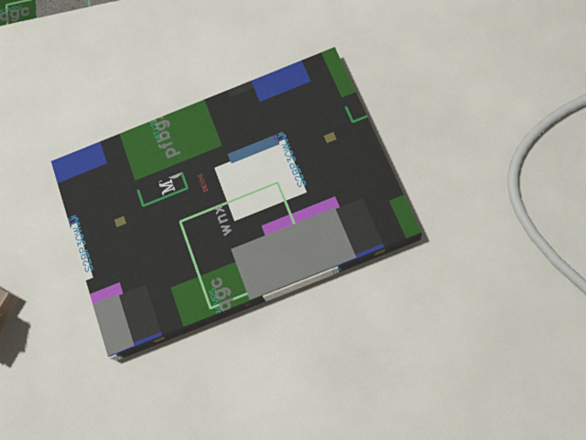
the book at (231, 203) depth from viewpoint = 46.3 centimetres.
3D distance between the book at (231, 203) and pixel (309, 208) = 5.0 centimetres.
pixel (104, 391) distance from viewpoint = 45.0 centimetres.
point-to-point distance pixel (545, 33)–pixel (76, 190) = 32.7 centimetres.
